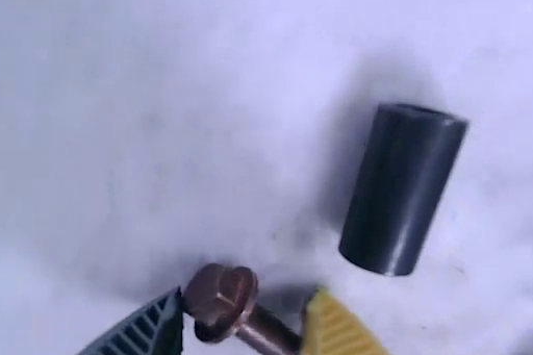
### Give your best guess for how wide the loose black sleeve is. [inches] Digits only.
0.7

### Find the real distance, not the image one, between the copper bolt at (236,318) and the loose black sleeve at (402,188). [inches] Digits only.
1.8

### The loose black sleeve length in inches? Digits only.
1.4

